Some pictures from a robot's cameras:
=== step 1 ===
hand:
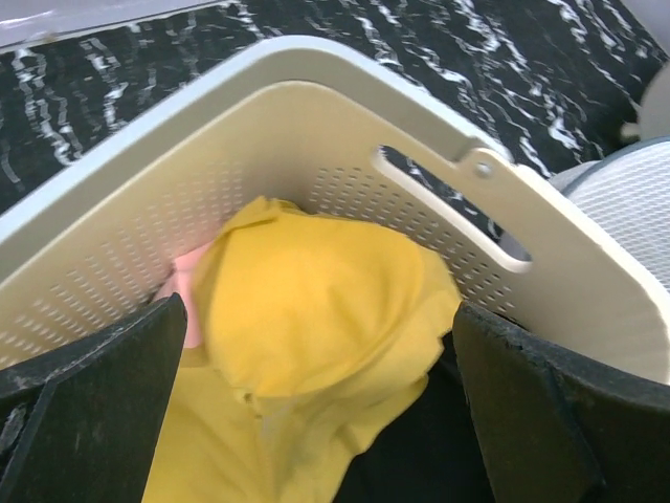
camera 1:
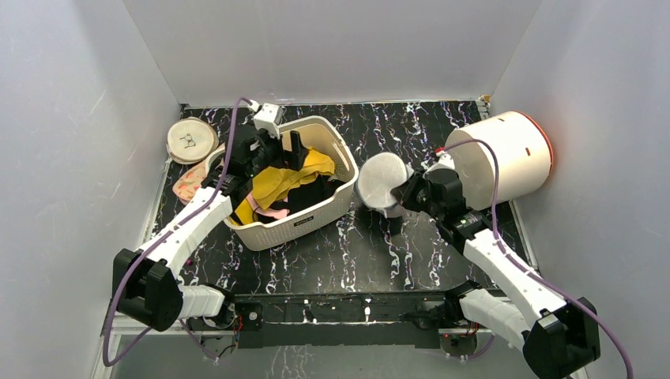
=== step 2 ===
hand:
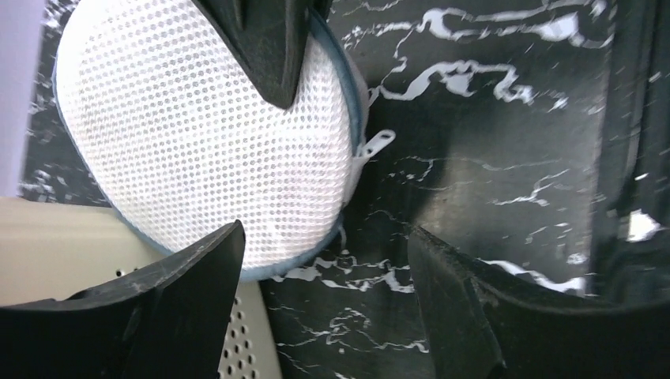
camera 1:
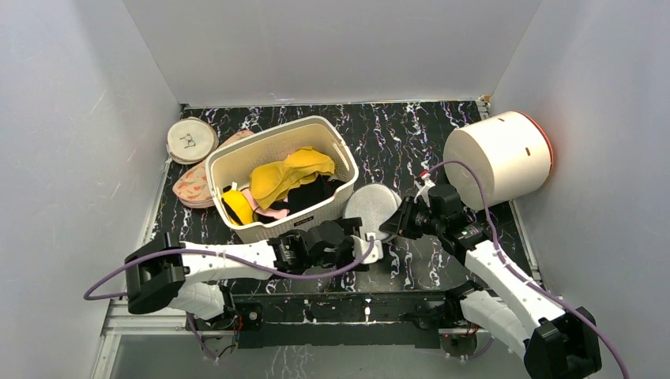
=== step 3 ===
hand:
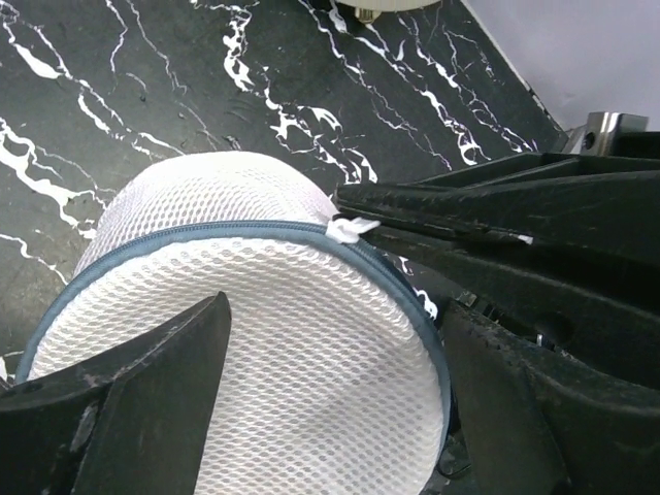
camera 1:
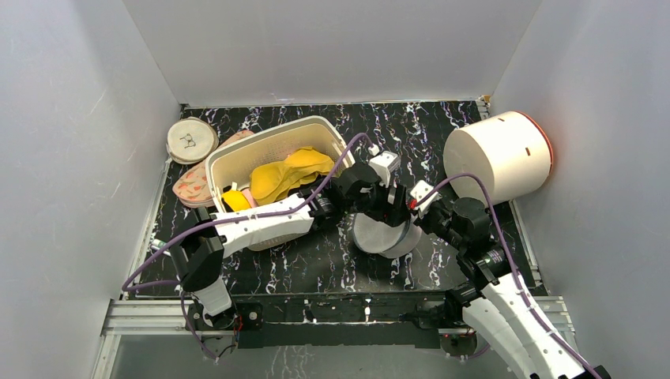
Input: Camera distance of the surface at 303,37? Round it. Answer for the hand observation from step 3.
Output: 14 in.
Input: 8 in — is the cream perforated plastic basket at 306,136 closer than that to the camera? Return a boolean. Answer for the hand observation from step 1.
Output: False
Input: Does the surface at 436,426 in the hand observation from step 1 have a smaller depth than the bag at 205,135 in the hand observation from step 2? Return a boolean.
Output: False
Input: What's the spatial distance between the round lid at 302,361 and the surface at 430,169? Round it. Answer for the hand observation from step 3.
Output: 11 in.
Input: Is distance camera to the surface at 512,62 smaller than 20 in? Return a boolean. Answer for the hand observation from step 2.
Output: True
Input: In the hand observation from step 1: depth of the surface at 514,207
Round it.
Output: 9 in.
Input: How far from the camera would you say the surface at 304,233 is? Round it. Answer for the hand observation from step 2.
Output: 7 in.
